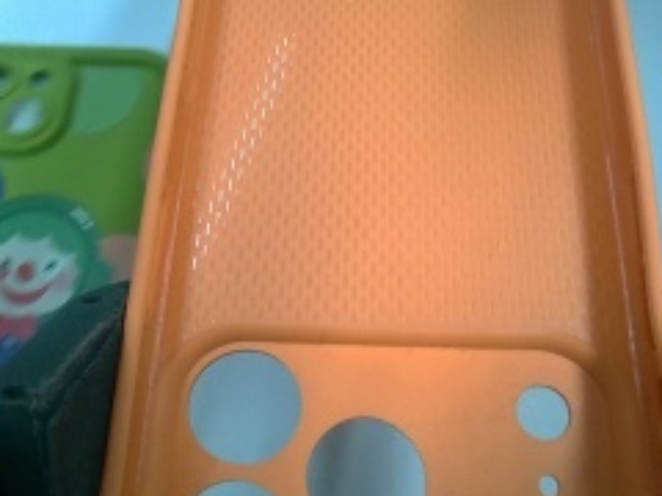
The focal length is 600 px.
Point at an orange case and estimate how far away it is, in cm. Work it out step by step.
Pixel: (398, 224)
Opposite edges: (136, 274), (660, 274)
Span in pixels = 660 - 136 = 524 px
Physical span: about 7.1 cm
Depth = focal length * physical span / span in pixels = 600 * 7.1 / 524 = 8.1 cm
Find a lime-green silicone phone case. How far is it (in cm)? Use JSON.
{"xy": [17, 235], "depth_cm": 17.1}
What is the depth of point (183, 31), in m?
0.10
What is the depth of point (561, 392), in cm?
8.1
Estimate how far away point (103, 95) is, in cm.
18.9
